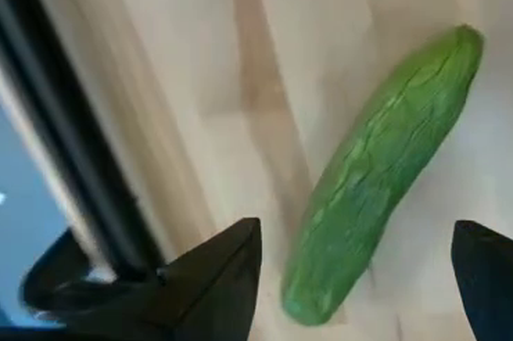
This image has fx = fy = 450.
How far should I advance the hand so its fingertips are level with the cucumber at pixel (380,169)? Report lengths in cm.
Approx. 6.9 centimeters.
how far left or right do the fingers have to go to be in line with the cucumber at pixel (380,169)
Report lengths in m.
0.012 meters right.
